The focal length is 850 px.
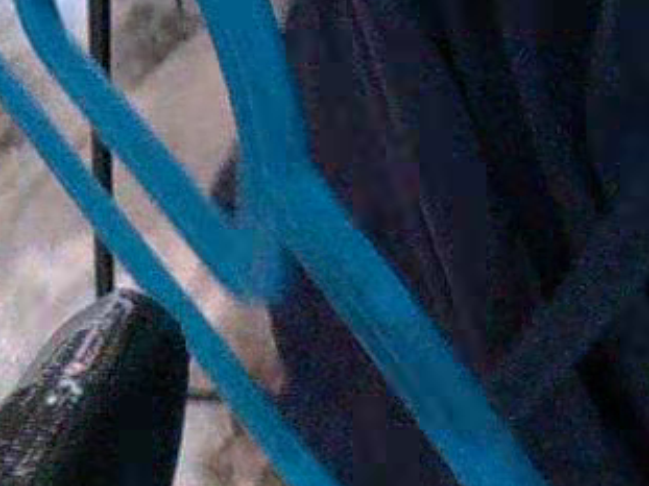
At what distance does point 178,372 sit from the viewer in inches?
3.84

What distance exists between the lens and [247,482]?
0.79 m

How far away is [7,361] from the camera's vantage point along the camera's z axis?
841 mm

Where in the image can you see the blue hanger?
(309, 249)

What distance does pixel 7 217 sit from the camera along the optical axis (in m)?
0.95

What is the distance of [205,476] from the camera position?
0.79 metres

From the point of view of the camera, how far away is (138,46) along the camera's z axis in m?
1.16

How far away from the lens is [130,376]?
81 mm

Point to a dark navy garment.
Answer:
[562, 142]

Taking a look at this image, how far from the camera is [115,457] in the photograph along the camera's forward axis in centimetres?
7.4
